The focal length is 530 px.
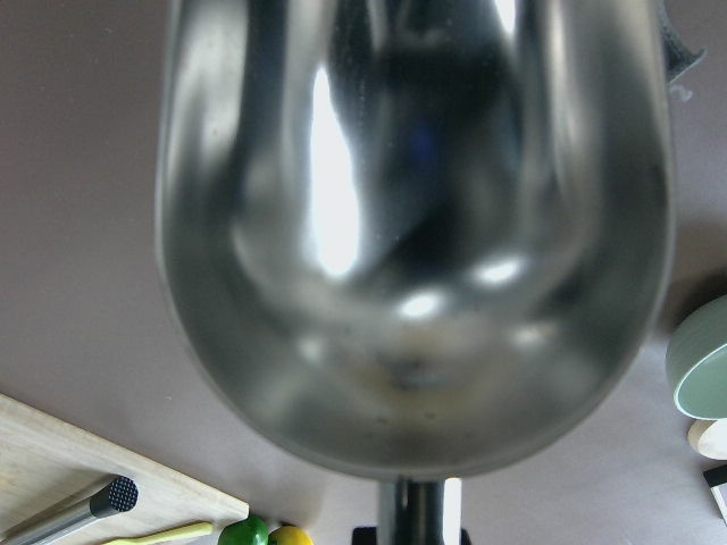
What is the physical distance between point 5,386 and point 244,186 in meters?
0.38

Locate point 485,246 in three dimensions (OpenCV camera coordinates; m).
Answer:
(0.037, -0.007, 0.160)

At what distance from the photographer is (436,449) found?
0.12m

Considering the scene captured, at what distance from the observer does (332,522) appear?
655 mm

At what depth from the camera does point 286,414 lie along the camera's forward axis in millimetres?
134

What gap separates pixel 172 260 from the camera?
0.17m

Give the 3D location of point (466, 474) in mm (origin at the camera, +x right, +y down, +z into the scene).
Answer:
(24, 48, 125)

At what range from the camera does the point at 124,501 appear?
0.49m

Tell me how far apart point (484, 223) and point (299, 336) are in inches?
2.65

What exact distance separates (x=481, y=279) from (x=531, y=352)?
0.03 meters

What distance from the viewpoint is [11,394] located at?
43.1 cm

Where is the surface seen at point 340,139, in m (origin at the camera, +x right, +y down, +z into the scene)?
(-0.008, -0.041, 0.165)

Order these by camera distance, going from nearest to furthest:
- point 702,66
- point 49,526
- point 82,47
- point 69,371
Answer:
point 82,47 → point 702,66 → point 69,371 → point 49,526

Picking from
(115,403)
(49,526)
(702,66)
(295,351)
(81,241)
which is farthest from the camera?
(49,526)

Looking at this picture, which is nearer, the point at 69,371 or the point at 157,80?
the point at 157,80

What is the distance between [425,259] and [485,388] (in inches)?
1.58

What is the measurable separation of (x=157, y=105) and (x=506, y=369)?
0.23 m

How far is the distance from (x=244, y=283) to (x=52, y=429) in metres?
0.40

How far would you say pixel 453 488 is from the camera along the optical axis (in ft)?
0.40

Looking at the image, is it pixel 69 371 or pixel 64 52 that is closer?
pixel 64 52

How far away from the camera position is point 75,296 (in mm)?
365

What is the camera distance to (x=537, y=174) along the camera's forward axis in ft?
0.59

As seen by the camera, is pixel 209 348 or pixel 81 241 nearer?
pixel 209 348
